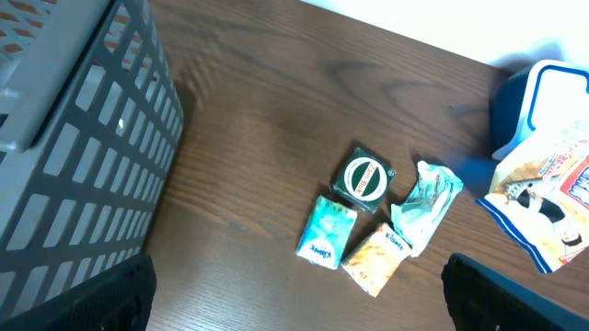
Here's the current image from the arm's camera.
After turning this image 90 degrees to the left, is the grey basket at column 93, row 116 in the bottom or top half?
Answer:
bottom
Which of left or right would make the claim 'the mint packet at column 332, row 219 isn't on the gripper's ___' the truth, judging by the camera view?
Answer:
left
